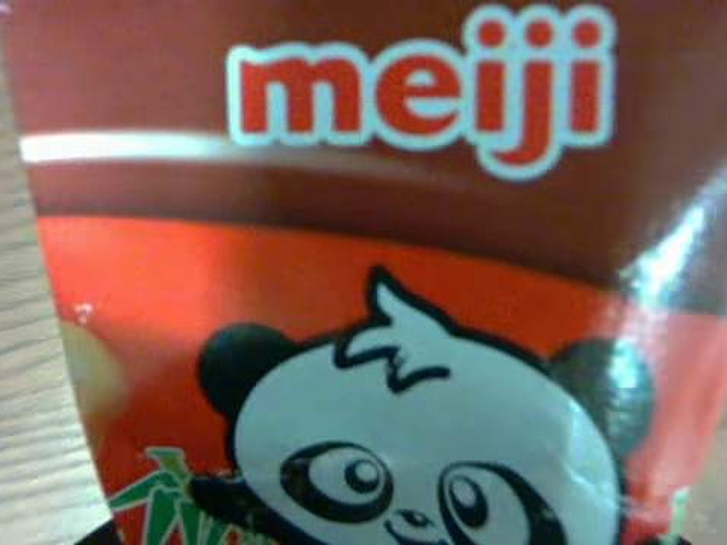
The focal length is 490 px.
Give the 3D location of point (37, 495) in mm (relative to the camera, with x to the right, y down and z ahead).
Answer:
(-83, 57, 126)

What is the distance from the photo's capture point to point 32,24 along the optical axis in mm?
98

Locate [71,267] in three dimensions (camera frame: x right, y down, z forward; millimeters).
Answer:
(-63, -1, 107)

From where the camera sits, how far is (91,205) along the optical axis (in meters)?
0.103

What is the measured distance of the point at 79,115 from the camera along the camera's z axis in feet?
0.330

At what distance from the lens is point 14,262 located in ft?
0.367

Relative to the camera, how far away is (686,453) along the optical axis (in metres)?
0.120

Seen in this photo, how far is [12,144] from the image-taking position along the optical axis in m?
0.106

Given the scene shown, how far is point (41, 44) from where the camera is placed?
99 mm

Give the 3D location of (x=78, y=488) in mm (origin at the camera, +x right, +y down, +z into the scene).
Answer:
(-73, 55, 126)

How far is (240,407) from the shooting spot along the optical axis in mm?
97

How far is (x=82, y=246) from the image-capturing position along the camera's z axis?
0.346ft
